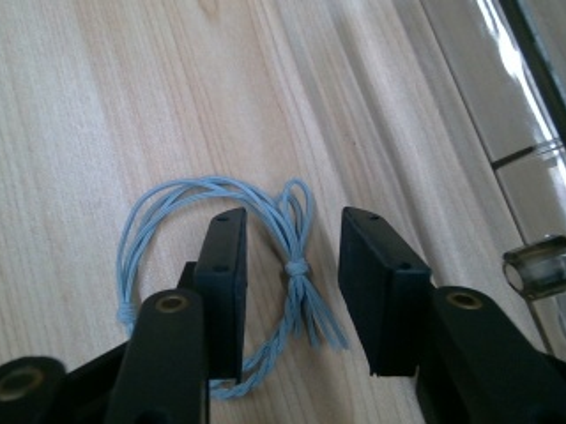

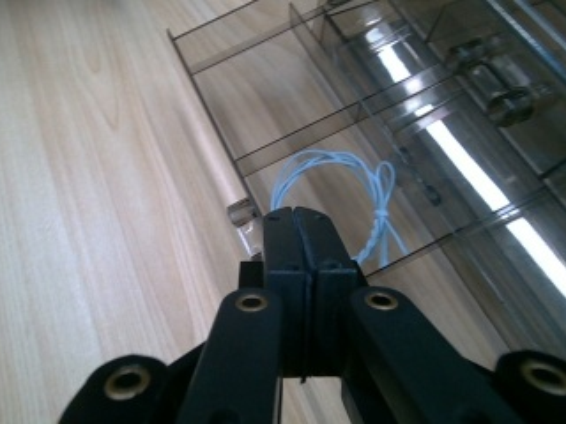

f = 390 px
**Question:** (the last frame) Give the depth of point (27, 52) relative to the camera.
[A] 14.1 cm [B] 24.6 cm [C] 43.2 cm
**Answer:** [B] 24.6 cm

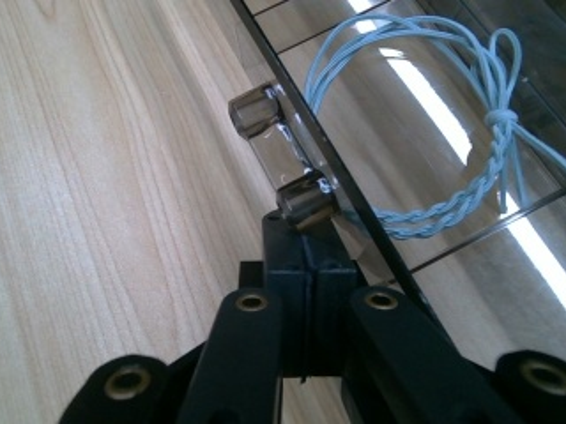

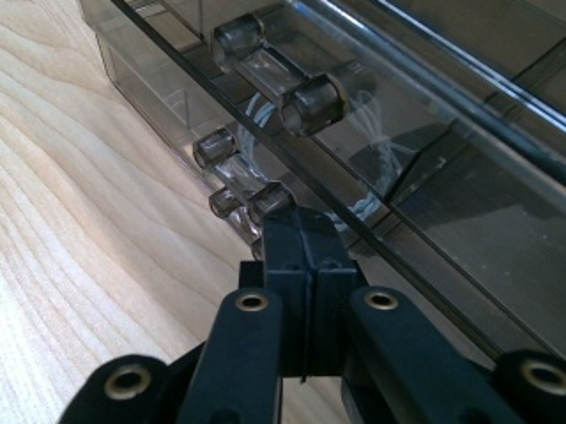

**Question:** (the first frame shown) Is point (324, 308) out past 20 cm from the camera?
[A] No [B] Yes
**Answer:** [A] No

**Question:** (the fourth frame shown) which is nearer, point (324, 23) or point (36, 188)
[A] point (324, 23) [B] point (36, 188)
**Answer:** [A] point (324, 23)

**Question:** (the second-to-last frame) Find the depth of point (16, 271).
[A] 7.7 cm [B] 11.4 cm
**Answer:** [B] 11.4 cm

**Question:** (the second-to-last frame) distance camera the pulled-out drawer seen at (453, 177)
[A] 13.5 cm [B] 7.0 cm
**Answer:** [A] 13.5 cm

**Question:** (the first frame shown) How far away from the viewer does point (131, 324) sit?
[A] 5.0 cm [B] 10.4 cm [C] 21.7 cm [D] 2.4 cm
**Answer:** [B] 10.4 cm

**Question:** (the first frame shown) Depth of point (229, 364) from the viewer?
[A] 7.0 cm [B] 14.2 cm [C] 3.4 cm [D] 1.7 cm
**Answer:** [A] 7.0 cm

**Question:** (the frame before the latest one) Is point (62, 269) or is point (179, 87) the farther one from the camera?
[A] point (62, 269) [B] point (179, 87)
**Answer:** [B] point (179, 87)

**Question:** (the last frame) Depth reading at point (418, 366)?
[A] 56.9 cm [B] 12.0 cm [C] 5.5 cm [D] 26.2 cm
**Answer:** [C] 5.5 cm

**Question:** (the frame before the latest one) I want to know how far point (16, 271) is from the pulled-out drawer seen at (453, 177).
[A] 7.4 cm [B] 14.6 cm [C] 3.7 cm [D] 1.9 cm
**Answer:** [B] 14.6 cm

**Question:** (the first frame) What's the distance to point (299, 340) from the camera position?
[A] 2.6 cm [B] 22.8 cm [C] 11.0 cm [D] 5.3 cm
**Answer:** [C] 11.0 cm

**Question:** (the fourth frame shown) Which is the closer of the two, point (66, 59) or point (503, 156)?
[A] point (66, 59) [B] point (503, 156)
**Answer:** [B] point (503, 156)

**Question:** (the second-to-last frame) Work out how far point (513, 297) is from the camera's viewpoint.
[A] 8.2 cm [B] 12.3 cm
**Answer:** [B] 12.3 cm

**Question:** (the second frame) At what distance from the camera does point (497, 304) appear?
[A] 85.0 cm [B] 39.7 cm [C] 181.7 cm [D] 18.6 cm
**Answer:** [D] 18.6 cm

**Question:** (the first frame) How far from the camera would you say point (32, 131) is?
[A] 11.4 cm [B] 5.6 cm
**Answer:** [A] 11.4 cm

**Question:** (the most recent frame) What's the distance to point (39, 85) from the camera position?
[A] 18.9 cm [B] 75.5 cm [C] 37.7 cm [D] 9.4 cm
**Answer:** [A] 18.9 cm

